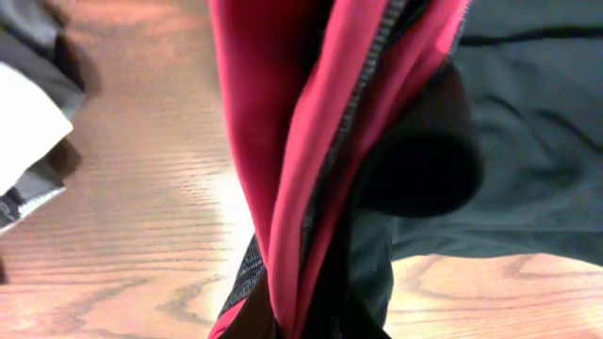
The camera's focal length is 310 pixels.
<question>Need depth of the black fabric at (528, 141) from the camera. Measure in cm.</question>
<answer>23.6 centimeters</answer>
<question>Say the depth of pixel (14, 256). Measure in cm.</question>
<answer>23.2 centimeters</answer>
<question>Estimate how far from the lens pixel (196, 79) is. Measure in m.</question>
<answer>0.203 meters</answer>
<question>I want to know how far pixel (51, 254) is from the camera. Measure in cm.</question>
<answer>23.4 centimeters</answer>
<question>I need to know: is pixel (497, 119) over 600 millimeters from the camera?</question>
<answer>no</answer>
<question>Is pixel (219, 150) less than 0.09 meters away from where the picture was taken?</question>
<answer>no</answer>
